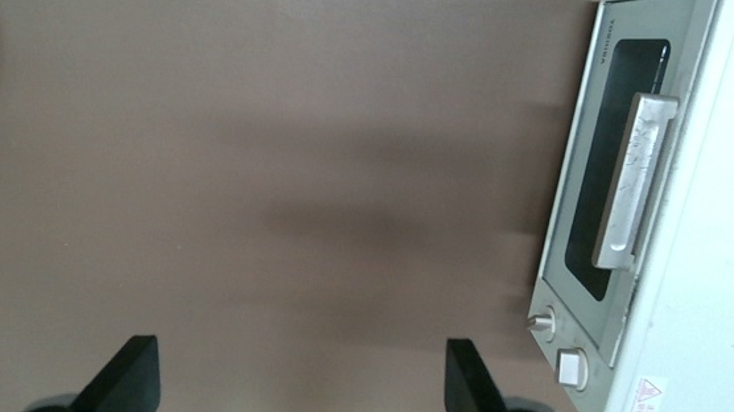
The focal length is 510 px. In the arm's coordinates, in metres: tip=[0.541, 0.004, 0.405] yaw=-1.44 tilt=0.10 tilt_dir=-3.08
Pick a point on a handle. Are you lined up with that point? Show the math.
Handle: at (650, 115)
Where the gripper would land: (338, 128)
Offset right in the image ≈ 0.226 m
Offset up in the image ≈ 0.035 m
Image right, in the arm's axes = (cos(yaw), sin(yaw)) = (cos(-1.44), sin(-1.44)) = (0.130, -0.991)
Image up, in the arm's axes = (-sin(yaw), cos(yaw)) = (0.991, 0.130)
Move = offset right × image right + offset up × image up = 0.226 × (0.130, -0.991) + 0.035 × (0.991, 0.130) = (0.064, -0.219) m
Goal = tip + move = (0.541, 0.004) + (0.064, -0.219) = (0.605, -0.215) m
Distance to move = √(0.064² + (-0.219)²) = 0.228 m
Lined up (within 0.02 m)? 0.228 ≥ 0.02, so no
